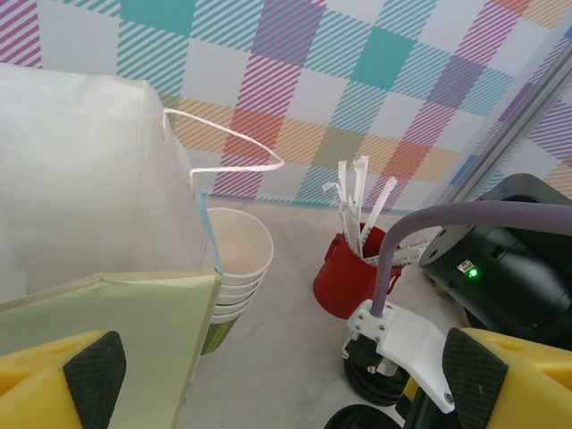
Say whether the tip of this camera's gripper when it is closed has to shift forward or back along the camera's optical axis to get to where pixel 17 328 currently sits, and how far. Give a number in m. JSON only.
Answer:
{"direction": "forward", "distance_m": 0.042}

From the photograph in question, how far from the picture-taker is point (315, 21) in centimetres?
50.7

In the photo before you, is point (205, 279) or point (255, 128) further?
point (255, 128)

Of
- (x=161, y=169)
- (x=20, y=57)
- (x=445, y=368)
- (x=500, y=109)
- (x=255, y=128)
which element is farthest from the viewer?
(x=500, y=109)

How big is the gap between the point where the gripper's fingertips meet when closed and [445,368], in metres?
0.044

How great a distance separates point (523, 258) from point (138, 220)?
336 millimetres

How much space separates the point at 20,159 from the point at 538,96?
87.4cm

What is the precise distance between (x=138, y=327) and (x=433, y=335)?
18.0 cm

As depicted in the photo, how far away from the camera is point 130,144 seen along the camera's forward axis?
323 mm

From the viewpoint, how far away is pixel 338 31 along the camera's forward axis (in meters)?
0.526

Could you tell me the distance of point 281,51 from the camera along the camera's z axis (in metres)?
0.523

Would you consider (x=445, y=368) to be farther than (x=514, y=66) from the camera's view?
No

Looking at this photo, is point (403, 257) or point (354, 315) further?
point (403, 257)

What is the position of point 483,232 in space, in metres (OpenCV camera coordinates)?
(0.094, 0.008, 0.162)

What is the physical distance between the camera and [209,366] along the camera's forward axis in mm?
406

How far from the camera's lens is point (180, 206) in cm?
24.0

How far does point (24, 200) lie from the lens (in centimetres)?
31.4

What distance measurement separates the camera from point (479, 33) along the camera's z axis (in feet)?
1.950

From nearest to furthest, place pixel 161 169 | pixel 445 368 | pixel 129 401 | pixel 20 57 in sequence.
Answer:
pixel 445 368
pixel 129 401
pixel 161 169
pixel 20 57

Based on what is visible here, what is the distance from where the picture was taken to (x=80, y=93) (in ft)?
0.899

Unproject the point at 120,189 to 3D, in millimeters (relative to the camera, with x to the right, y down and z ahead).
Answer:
(-162, -26, 352)

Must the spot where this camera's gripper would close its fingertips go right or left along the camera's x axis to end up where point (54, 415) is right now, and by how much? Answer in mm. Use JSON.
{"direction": "left", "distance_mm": 44}

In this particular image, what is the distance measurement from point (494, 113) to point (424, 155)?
167 millimetres

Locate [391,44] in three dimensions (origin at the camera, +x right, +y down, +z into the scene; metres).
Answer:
(0.178, -0.277, 0.563)

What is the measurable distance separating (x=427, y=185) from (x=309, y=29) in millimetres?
489

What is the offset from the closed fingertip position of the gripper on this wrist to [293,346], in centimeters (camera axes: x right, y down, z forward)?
(1.6, 13.8, 37.1)

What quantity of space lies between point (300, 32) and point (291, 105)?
0.378 feet
